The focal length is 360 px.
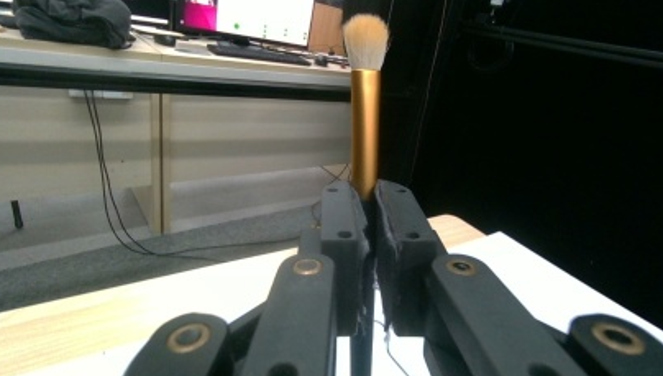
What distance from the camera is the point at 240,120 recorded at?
151.4 centimetres

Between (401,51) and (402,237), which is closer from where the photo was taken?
(402,237)

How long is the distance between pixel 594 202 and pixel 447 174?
0.559 meters

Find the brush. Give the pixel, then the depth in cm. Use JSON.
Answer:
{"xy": [363, 122], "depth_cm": 10.0}

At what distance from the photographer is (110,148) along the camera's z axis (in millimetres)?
1230

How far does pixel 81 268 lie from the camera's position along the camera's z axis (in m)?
1.292

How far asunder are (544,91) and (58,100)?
1.529 metres

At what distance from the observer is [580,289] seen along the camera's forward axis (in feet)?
1.693

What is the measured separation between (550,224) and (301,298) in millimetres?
1310

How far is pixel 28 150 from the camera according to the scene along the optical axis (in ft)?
3.568

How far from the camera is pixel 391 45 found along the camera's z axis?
1338mm

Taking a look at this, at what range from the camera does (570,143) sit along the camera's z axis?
1090mm

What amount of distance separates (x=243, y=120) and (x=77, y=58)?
0.667 meters

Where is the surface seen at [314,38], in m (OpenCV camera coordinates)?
(-0.099, -0.849, 2.021)

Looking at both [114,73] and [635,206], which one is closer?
[114,73]

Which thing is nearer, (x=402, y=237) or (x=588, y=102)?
(x=402, y=237)

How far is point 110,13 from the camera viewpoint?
104.6 cm

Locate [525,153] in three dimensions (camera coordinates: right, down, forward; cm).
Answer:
(66.3, -11.7, 121.1)
